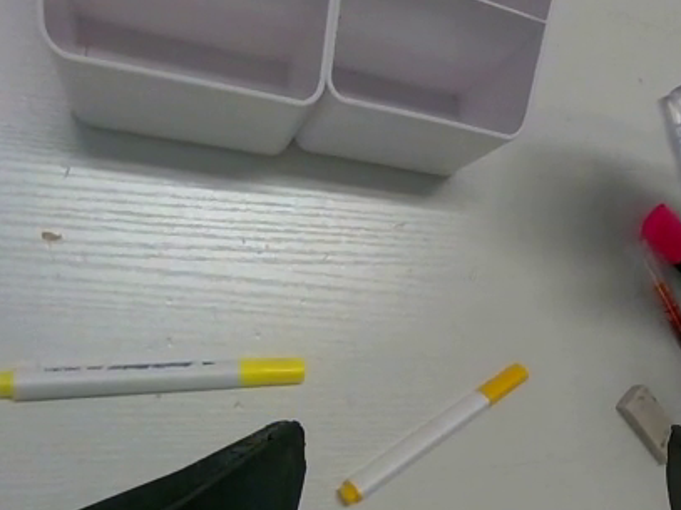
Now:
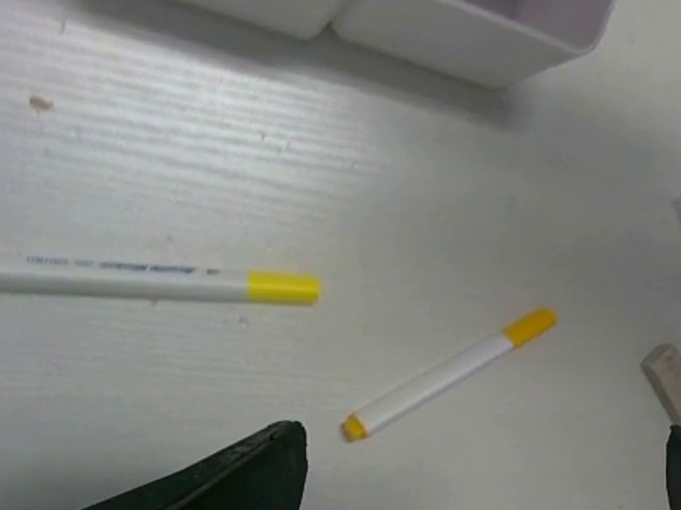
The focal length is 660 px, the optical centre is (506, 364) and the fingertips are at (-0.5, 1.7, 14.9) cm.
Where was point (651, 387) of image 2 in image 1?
[629, 426]
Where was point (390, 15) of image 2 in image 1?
[343, 127]
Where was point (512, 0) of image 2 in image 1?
[453, 99]
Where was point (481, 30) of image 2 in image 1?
[422, 129]
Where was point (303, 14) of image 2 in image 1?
[268, 135]
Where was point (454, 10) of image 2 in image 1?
[394, 117]
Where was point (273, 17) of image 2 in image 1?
[243, 141]
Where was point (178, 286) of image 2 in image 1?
[179, 379]
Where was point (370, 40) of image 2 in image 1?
[330, 149]
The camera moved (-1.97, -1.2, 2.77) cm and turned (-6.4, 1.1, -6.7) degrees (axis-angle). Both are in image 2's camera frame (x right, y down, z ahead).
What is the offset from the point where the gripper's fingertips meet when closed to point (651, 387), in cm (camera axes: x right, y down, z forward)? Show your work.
Match in image 1: (629, 426)
Lens distortion: small
Without the rotation = (629, 426) rotated by (6.4, -1.1, 6.7) degrees = (612, 365)
Shift in x = 612 - 651 = -39 px
Pixels from centre = 612 - 506 = 106 px
Depth = (focal length * move right - pixels from centre * move ahead) / shift = (660 * (-1.97) - 106 * 2.77) / (-39) = (-1300.2 - 293.62) / (-39) = -1593.82 / (-39) = 40.9 cm
Right of the camera = (x - centre x) * depth / focal length = (651 - 506) * 40.9 / 660 = 9.0 cm
Down from the camera = (y - centre y) * depth / focal length = (387 - 364) * 40.9 / 660 = 1.4 cm
From the fingertips = (right, down, depth) - fingertips = (9.0, 1.4, 40.9) - (-0.5, 1.7, 14.9) = (9.5, -0.3, 26.0) cm
If I closed now, would that point be between the fingertips? no
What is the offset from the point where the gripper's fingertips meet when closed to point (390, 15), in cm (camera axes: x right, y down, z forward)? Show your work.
Match in image 1: (343, 127)
Lens distortion: small
Without the rotation = (343, 127) rotated by (6.4, -1.1, 6.7) degrees = (356, 19)
Shift in x = 356 - 390 = -34 px
Pixels from centre = 356 - 506 = -150 px
Depth = (focal length * move right - pixels from centre * move ahead) / shift = (660 * (-1.97) - (-150) * 2.77) / (-34) = (-1300.2 - (-415.5)) / (-34) = -884.7 / (-34) = 26.0 cm
Right of the camera ~ -4.6 cm
Down from the camera ~ -13.9 cm
From the fingertips = (right, down, depth) - fingertips = (-4.6, -13.9, 26.0) - (-0.5, 1.7, 14.9) = (-4.1, -15.6, 11.1) cm
If I closed now, would that point be between the fingertips? no
